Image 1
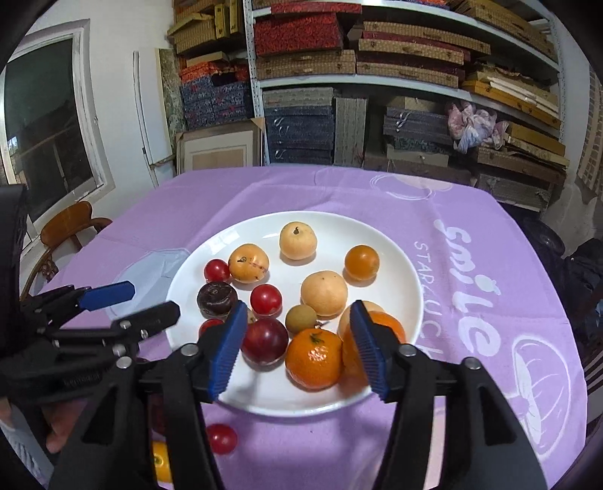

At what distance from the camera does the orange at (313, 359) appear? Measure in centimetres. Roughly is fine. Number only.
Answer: 15
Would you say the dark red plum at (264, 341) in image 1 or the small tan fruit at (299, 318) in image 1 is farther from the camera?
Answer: small tan fruit
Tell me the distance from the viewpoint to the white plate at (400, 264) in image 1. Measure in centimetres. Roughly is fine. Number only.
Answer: 23
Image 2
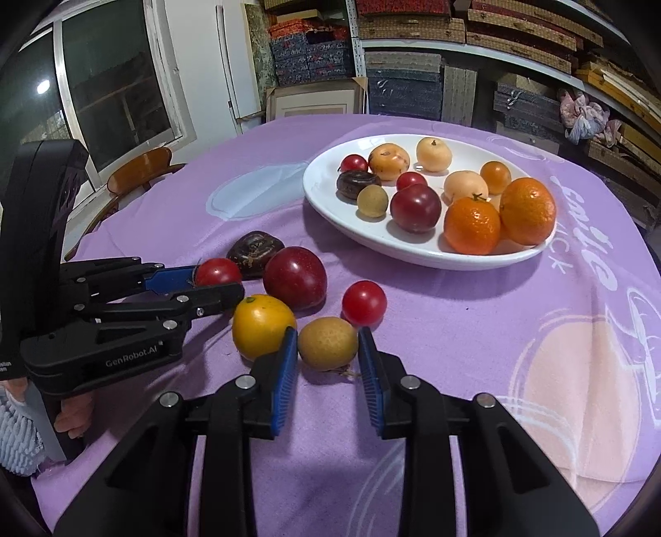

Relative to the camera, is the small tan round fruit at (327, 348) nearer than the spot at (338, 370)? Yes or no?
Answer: Yes.
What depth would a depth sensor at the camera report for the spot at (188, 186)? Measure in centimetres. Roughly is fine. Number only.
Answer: 38
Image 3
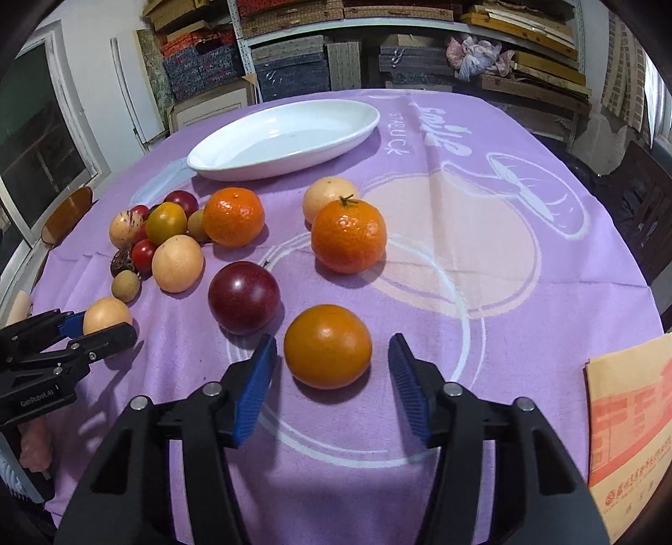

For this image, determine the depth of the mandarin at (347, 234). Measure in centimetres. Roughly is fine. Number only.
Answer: 14
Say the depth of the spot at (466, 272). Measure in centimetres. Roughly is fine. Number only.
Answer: 15
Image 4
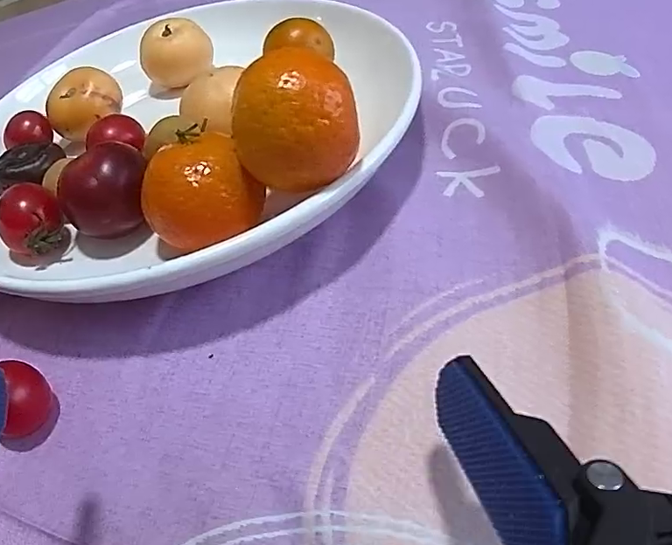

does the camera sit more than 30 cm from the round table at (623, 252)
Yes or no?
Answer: No.
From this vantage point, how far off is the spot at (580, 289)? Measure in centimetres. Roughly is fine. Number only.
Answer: 18
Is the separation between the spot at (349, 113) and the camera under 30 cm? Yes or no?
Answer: Yes.
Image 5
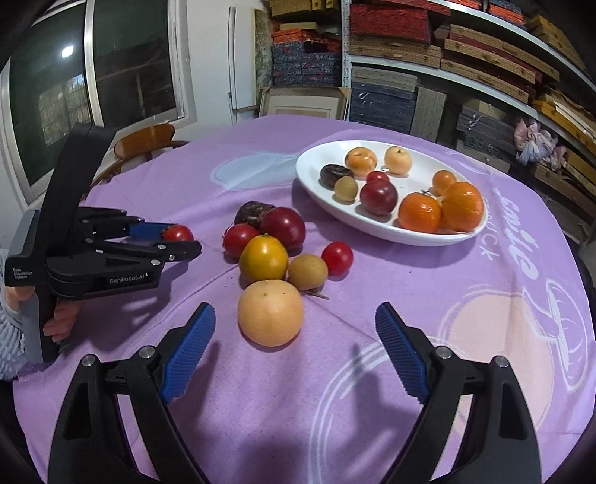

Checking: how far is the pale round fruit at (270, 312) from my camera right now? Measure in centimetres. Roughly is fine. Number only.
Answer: 13
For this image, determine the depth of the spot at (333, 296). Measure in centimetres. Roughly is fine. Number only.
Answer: 17
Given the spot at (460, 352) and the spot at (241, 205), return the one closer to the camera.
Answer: spot at (460, 352)
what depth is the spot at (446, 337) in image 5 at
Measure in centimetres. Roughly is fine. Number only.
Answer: 14
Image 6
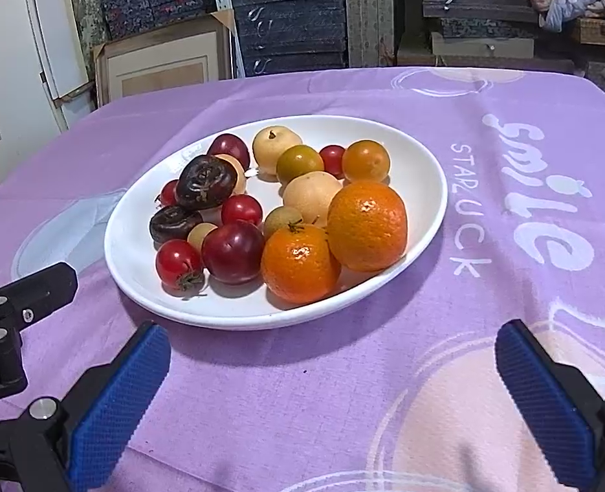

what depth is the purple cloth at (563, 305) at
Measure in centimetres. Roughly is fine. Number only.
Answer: 20
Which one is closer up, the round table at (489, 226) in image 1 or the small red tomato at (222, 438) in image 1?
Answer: small red tomato
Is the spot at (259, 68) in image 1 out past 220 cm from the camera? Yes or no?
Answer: No.
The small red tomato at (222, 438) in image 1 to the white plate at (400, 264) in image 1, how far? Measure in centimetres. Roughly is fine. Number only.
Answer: 23
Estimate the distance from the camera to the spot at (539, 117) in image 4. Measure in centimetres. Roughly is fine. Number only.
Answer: 25
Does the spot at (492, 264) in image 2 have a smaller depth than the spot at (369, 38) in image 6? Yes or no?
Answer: Yes.
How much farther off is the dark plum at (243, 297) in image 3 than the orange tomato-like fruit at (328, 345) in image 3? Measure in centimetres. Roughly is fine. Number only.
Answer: 2
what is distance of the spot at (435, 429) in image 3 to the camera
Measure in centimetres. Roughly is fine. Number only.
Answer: 6
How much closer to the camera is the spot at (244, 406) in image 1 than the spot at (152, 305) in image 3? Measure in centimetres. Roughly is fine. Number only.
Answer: 4
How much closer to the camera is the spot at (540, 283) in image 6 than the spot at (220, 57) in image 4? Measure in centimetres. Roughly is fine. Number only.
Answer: 10
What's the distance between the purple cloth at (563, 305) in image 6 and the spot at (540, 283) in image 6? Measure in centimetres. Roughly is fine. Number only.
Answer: 2
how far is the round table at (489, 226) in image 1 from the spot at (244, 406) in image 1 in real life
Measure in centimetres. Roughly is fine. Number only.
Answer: 48
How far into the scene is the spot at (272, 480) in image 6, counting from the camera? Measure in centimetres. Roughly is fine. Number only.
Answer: 16
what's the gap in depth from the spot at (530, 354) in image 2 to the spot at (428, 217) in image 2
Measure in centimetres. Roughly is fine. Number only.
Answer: 6
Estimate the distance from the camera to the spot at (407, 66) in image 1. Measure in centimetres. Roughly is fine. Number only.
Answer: 77
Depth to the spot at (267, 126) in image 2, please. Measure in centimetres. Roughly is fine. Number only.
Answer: 63
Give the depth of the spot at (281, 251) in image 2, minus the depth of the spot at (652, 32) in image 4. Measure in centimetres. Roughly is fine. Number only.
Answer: -14
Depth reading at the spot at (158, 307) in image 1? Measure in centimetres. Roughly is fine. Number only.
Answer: 13
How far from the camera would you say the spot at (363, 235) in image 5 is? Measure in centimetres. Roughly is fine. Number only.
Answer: 22
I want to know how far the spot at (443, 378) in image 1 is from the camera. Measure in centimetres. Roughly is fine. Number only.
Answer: 6
